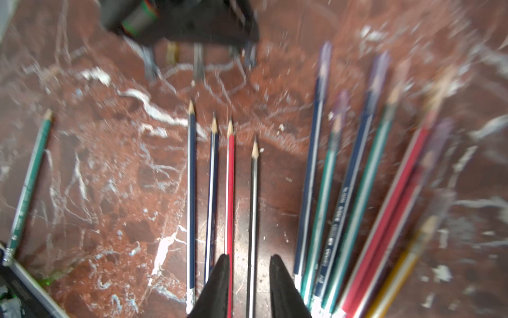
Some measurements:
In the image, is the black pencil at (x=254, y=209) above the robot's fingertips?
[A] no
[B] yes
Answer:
B
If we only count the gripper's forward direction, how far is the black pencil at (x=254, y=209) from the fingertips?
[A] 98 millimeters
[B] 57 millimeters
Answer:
B
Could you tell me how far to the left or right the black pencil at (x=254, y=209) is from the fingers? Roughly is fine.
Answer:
4 millimeters right
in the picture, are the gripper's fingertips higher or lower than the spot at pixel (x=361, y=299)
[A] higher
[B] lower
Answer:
A
